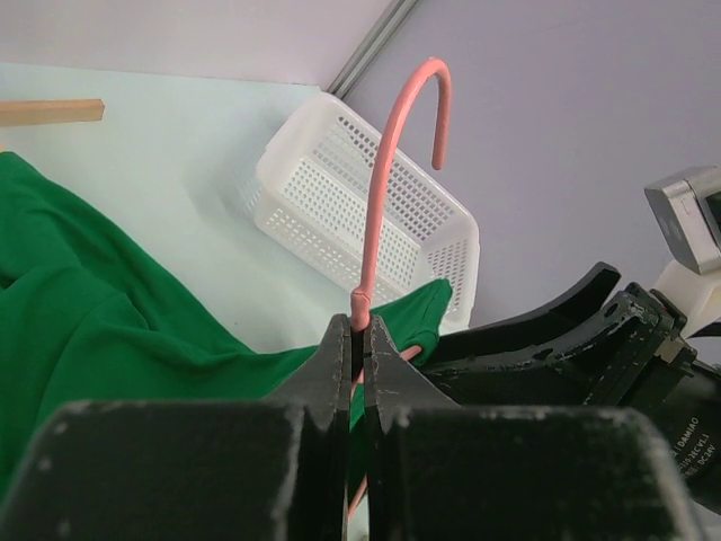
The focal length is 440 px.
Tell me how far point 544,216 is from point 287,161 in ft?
1.371

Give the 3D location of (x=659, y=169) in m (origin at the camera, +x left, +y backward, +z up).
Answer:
(-0.404, -0.597, 0.143)

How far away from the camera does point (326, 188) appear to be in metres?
0.716

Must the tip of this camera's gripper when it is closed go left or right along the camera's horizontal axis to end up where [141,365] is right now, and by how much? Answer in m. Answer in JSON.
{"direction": "left", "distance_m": 0.191}

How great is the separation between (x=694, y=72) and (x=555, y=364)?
570 mm

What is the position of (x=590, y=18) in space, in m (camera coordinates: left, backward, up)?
(-0.312, -0.600, 0.352)

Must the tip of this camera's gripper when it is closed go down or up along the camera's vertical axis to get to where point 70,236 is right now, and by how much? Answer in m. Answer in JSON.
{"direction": "up", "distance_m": 0.054}

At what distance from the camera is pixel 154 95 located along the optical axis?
1.976 feet

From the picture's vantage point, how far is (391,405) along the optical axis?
77 mm

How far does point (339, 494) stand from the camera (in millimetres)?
62

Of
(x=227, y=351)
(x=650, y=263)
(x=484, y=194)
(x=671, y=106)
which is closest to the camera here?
(x=227, y=351)

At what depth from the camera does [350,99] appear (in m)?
0.885

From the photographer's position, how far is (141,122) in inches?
22.33

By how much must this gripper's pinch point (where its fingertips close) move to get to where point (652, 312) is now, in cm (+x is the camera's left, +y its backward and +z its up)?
(-11.9, -2.8, 0.2)

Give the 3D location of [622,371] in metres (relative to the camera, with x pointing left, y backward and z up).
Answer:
(-0.104, -0.176, -0.039)

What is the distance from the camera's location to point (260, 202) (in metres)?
0.534

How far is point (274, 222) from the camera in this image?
0.557m

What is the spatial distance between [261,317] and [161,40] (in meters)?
0.392

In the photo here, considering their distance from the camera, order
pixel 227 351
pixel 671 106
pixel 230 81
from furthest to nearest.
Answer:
1. pixel 230 81
2. pixel 671 106
3. pixel 227 351

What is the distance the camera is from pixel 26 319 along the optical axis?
0.346m

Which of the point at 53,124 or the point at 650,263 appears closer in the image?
the point at 53,124

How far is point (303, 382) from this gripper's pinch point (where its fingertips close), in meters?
0.061

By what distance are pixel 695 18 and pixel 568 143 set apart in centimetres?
19.6

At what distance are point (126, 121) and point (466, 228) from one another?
0.522 m

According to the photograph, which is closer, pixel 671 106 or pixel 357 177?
pixel 671 106

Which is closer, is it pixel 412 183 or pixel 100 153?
pixel 100 153

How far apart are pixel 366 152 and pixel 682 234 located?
1.892 feet
